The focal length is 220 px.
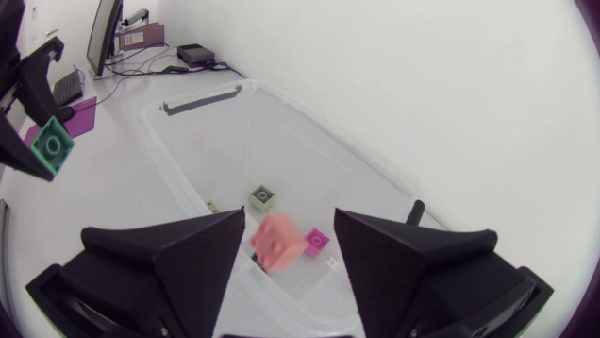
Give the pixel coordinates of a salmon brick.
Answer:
(276, 242)

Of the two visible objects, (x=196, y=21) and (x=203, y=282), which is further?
(x=196, y=21)

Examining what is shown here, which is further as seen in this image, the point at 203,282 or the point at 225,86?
the point at 225,86

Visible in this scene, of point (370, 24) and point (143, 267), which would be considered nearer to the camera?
point (143, 267)

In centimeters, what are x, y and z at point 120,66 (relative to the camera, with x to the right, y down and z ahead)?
(-88.1, -49.2, 68.3)

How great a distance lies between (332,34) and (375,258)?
522 mm

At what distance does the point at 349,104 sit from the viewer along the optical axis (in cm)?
49.9

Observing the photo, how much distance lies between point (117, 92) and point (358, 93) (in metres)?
0.786

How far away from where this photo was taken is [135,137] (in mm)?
391

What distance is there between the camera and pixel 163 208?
29.5 cm

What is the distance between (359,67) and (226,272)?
0.480 meters

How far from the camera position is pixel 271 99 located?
29.2 cm

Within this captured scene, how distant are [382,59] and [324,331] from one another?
1.538 ft

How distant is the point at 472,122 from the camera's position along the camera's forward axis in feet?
1.006

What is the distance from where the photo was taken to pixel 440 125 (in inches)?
14.18

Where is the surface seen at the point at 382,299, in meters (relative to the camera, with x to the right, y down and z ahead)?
(0.031, 0.049, 0.065)

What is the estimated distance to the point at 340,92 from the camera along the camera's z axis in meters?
0.506

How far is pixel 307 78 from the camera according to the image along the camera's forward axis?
560 mm
